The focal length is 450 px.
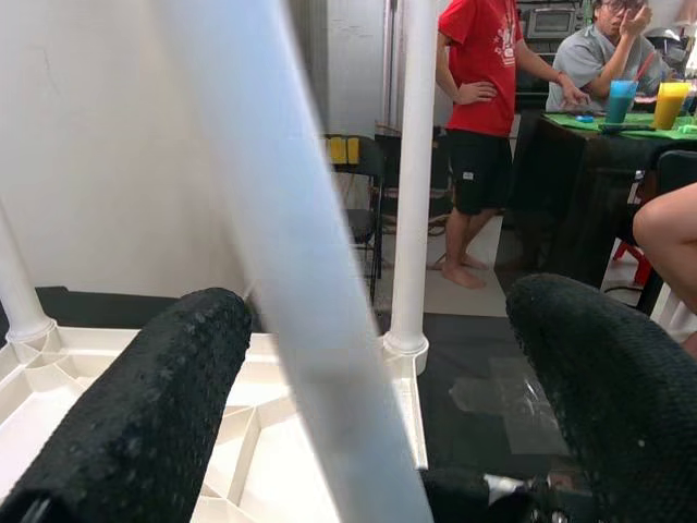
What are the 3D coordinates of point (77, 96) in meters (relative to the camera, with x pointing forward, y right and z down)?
(0.802, -0.496, -0.308)

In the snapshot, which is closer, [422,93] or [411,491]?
[411,491]

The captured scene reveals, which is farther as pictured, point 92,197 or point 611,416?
point 92,197

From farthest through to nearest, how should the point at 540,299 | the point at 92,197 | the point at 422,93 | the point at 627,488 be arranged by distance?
the point at 92,197, the point at 422,93, the point at 540,299, the point at 627,488

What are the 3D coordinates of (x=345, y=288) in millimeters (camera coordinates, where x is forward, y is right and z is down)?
(91, -1, 5)

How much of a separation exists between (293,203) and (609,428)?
0.218ft

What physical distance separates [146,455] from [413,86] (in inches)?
16.76

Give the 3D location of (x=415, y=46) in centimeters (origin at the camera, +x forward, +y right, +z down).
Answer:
(41.8, 6.4, -20.8)

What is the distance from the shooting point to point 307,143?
87mm

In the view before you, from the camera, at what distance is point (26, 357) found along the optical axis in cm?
49.7

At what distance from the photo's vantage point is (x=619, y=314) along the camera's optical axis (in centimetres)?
7.6

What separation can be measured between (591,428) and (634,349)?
1.6cm

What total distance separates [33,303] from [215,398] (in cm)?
52.8

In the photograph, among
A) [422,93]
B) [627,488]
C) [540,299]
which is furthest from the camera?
[422,93]

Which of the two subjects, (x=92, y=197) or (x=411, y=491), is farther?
(x=92, y=197)

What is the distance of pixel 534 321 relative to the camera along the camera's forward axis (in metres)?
0.093

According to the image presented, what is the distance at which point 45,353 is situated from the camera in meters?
0.505

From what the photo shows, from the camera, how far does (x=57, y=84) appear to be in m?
0.762

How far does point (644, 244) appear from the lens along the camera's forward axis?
1.125 meters

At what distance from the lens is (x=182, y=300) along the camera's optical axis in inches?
3.67

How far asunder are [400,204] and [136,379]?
1.338ft

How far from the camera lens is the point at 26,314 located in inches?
19.36

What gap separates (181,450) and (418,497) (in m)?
0.065
